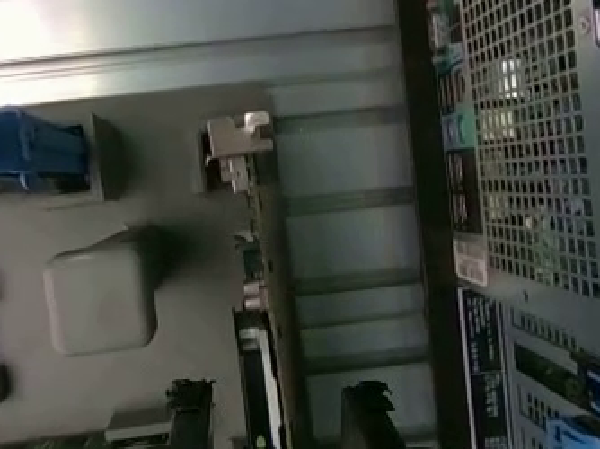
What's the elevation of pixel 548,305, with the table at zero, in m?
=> 0.107
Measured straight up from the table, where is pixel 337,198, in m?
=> 0.000
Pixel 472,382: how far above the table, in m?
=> 0.016
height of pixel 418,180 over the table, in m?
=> 0.017
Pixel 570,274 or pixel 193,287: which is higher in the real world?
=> pixel 570,274
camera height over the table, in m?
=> 0.344
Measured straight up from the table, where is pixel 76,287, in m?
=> 0.146
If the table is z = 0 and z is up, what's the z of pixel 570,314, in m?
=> 0.122
